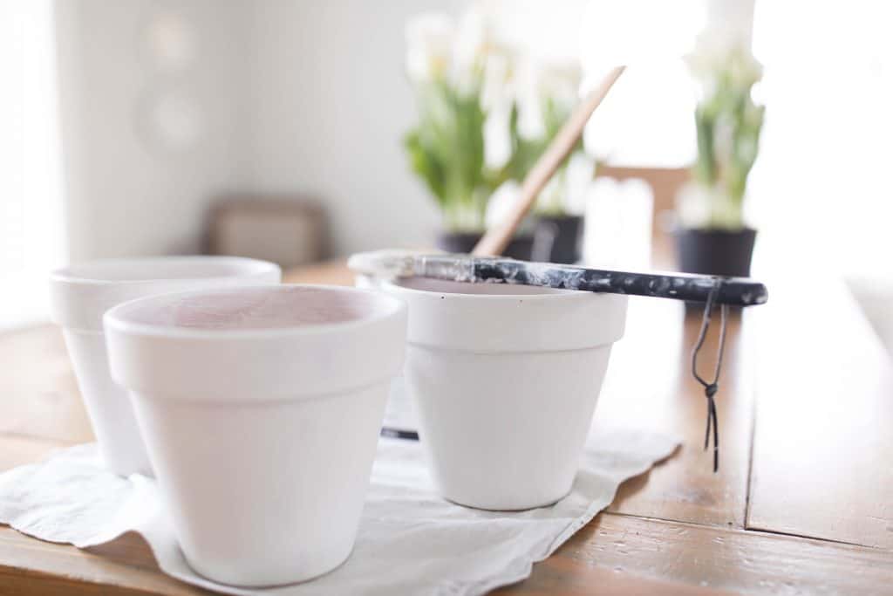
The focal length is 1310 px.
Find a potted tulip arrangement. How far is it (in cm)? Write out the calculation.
Location: (489, 133)
Endpoints: (443, 14), (541, 257)
Apparent size = √((541 − 443)² + (257 − 14)²) = 262 px
Physical size ≈ 28.2 cm
Distance from the camera = focal length × physical size ÷ apparent size = 1310 × 28.2 ÷ 262 = 141.0 cm
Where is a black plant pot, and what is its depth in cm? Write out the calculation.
Location: (473, 237)
Endpoints: (437, 239), (532, 249)
Apparent size = √((532 − 437)² + (249 − 239)²) = 96 px
Physical size ≈ 9.5 cm
Distance from the camera = focal length × physical size ÷ apparent size = 1310 × 9.5 ÷ 96 = 129.6 cm
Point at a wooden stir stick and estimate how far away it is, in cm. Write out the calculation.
Location: (545, 168)
Endpoints: (484, 256), (618, 66)
Apparent size = √((618 − 484)² + (256 − 66)²) = 232 px
Physical size ≈ 13.6 cm
Distance from the camera = focal length × physical size ÷ apparent size = 1310 × 13.6 ÷ 232 = 76.8 cm
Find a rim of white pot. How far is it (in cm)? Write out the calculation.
Location: (256, 348)
Endpoints: (109, 354), (404, 340)
Apparent size = √((404 − 109)² + (354 − 340)²) = 295 px
Physical size ≈ 12.2 cm
Distance from the camera = focal length × physical size ÷ apparent size = 1310 × 12.2 ÷ 295 = 54.2 cm
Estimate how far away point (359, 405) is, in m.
0.563
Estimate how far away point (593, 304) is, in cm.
62.8
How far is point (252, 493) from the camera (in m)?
0.558
